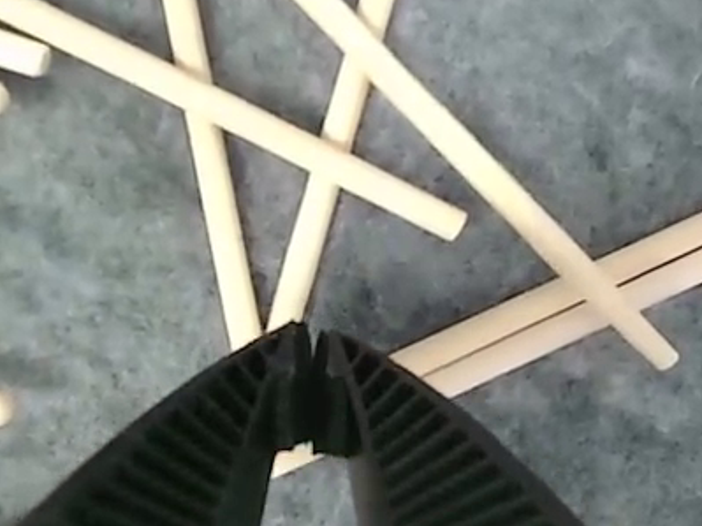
- Give me the direct distance from the wooden chopsticks at pixel x=324, y=155 to the surface at x=106, y=50. In centimeters, please. Reply in plain English.
- 4.0 centimeters or so.
- Check which of the surface at x=106, y=50 and the surface at x=695, y=424 is farther from the camera. Reply in plain English.
- Farther: the surface at x=695, y=424
- Between the surface at x=60, y=64 and the surface at x=597, y=352, what's the distance in centimeters? Reply in plain English.
- 10.9 centimeters
- Please tell me the depth of the wooden chopsticks at pixel x=324, y=155 as seen from the camera. In centimeters, please. Reply in plain English.
- Around 13.7 centimeters.
- Depth to the surface at x=60, y=64, please. In centimeters, please. Reply in plain English.
- Somewhere near 13.6 centimeters.
- Depth of the surface at x=549, y=166 from the viewer in centimeters? Reply in plain English.
- Maybe 14.6 centimeters.
- If you stretched a string from the surface at x=549, y=166 straight to the surface at x=695, y=424, how long would it be in centimeters? Reply in plain English.
- About 5.6 centimeters.
- Report the depth value at the surface at x=597, y=352. In centimeters, please. Reply in plain English.
- It's roughly 15.0 centimeters from the lens.
